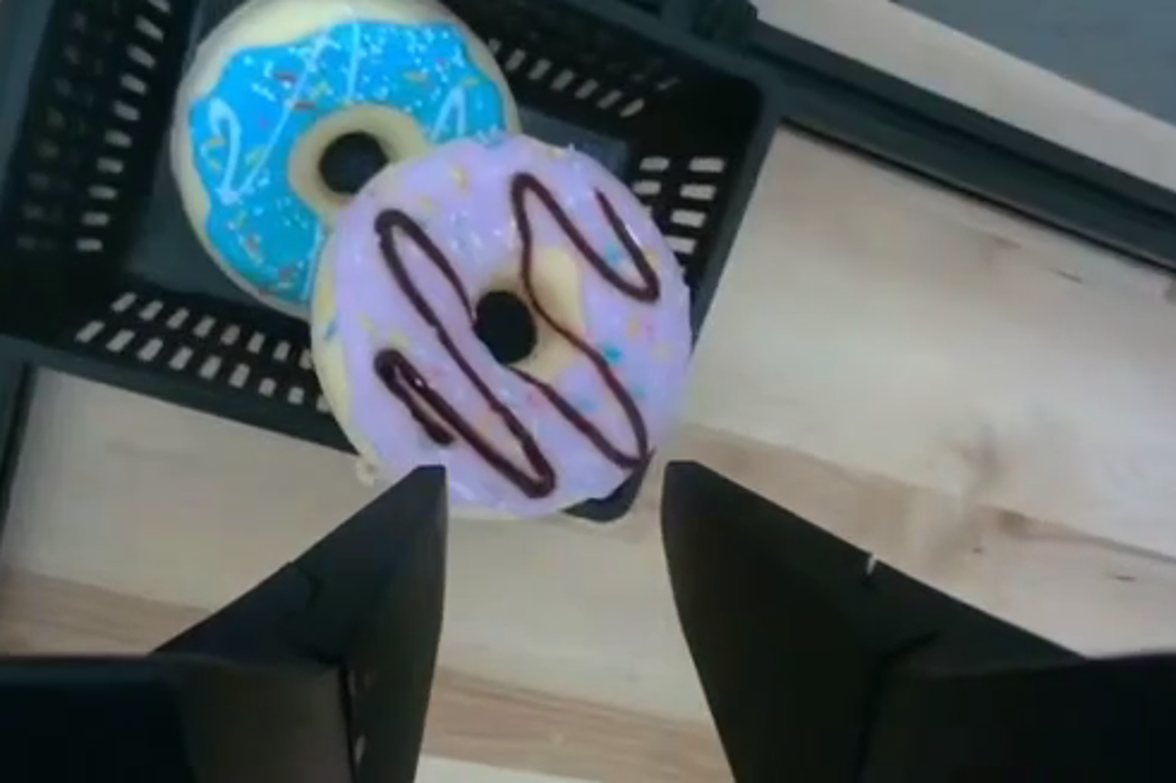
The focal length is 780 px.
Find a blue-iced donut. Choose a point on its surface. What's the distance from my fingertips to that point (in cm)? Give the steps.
Where the fingertips would meet: at (565, 498), depth: about 11.0 cm
Blue-iced donut: at (298, 128), depth: about 16.9 cm
Forward = object depth - fingertip depth = 16.9 - 11.0 = 5.9 cm
Right of the fingertips: about -5.3 cm
Down from the fingertips: about -7.0 cm
Distance = sqrt(forward^2 + right^2 + down^2) = sqrt(5.9^2 + (-5.3)^2 + (-7.0)^2) = 10.6 cm
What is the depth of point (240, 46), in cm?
16.3
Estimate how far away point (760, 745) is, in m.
0.078
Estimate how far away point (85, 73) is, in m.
0.175
